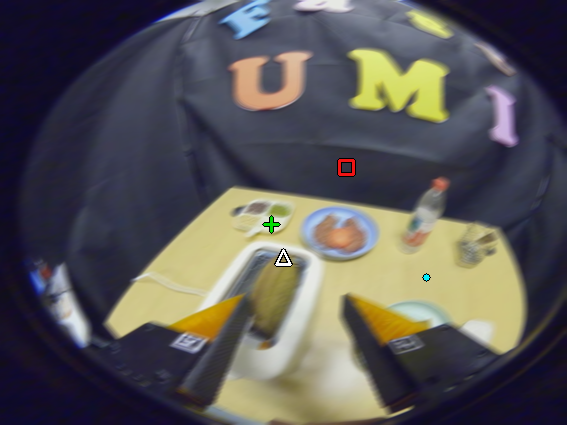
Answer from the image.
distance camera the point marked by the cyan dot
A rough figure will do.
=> 13 inches.
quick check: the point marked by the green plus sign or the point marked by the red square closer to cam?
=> The point marked by the green plus sign.
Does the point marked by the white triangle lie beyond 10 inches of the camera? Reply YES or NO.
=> NO.
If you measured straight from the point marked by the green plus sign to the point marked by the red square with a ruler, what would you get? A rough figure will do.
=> 15 inches.
